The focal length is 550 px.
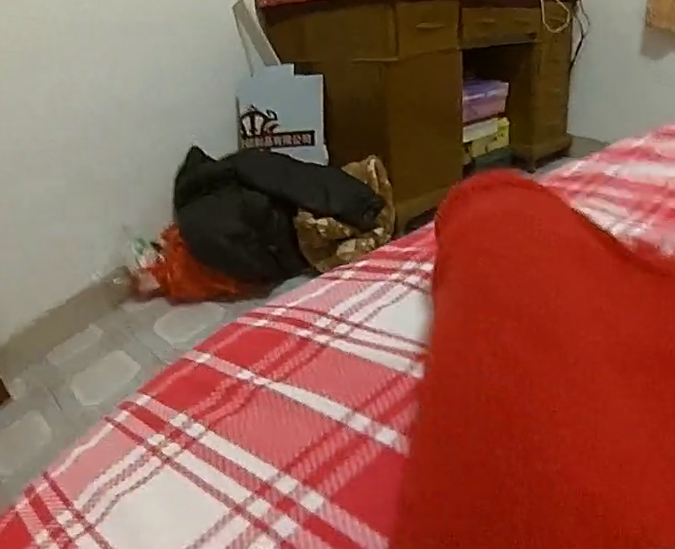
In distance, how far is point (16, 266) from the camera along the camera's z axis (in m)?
1.388

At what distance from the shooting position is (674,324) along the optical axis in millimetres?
157

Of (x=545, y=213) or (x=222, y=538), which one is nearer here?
(x=222, y=538)

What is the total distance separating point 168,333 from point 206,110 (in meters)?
0.726

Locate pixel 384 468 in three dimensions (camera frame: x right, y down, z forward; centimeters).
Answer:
(1.6, 6.8, 18.3)

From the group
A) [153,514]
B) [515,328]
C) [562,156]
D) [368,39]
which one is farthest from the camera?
[562,156]

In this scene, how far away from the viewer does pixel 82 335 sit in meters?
1.525

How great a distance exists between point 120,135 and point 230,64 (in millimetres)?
423

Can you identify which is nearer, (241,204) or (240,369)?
(240,369)

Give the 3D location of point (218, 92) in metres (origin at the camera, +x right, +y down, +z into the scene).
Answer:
(-0.407, -0.607, 1.698)

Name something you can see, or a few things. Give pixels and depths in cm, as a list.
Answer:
- small red knitted garment (619, 485): 10.5 cm
- wooden desk (424, 77): 152.2 cm

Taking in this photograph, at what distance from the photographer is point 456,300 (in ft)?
0.547

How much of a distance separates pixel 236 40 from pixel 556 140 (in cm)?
134.3

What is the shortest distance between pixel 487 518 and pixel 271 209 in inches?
55.74

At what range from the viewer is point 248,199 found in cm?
149.2

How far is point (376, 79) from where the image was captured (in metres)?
1.483

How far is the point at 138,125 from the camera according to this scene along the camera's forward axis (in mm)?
1549

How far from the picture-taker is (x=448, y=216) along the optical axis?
229mm
